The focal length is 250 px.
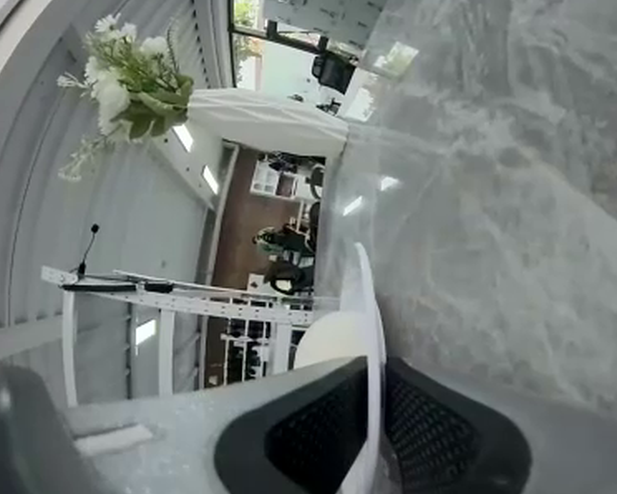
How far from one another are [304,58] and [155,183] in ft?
9.465

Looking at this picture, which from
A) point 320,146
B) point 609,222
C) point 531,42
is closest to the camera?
point 609,222

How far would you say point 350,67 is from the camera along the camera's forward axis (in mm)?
2836

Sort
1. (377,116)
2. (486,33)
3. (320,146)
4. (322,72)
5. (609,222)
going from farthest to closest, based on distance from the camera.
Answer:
(322,72) → (320,146) → (377,116) → (486,33) → (609,222)

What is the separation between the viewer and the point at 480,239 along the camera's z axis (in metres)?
0.077

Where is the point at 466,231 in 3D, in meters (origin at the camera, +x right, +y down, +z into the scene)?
(0.061, -0.006, 0.084)

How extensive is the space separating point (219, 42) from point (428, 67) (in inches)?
183.10

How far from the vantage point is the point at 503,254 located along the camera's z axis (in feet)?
0.213

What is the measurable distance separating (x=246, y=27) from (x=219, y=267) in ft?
14.948

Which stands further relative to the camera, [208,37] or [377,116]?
[208,37]

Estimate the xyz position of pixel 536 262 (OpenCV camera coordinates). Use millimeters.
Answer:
(63, 5, 52)

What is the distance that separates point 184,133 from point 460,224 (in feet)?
12.514

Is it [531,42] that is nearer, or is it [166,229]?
[531,42]

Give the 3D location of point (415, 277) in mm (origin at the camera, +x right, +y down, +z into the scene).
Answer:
(54, 16, 119)

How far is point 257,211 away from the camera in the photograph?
18.894 feet

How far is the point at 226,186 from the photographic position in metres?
5.625

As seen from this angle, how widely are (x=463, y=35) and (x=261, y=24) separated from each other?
442.8 cm

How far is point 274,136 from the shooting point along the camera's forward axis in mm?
319

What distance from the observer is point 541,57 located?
0.157 ft

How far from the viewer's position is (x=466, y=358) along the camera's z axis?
0.245 feet

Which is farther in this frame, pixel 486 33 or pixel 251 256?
pixel 251 256

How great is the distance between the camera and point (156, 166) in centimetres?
332.2

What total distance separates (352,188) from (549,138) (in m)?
0.217
